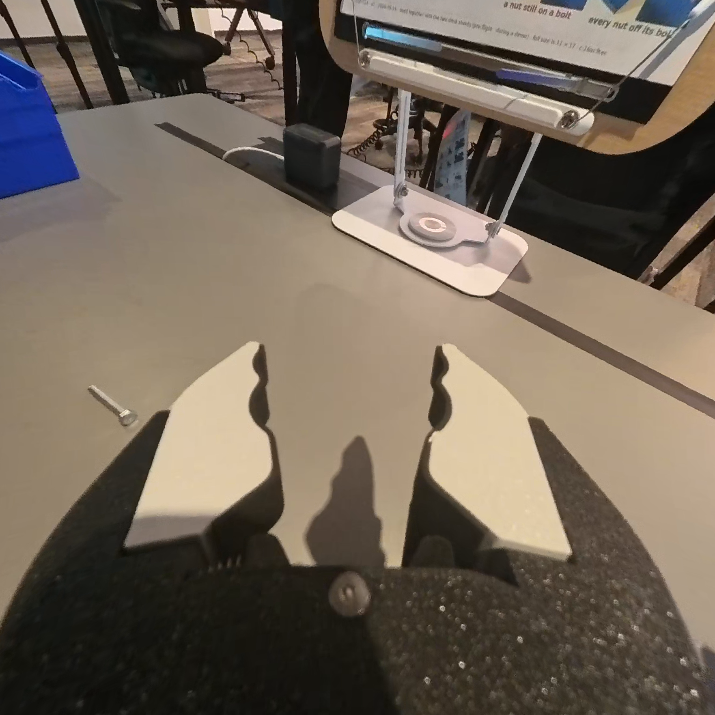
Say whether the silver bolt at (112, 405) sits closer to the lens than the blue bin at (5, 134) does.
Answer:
yes
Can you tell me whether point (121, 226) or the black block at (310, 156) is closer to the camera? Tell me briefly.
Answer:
Of the black block at (310, 156) and point (121, 226), the one nearer the lens is point (121, 226).
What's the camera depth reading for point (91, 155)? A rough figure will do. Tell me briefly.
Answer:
The range from the camera to point (91, 155) is 47 centimeters.
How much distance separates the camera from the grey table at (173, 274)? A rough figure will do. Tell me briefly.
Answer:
Relative to the camera, the grey table at (173, 274) sits at a depth of 33 centimeters.
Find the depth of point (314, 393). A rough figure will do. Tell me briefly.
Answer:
The estimated depth of point (314, 393) from the camera is 26 centimeters.
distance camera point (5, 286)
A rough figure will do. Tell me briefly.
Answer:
Point (5, 286) appears at a camera distance of 29 centimeters.
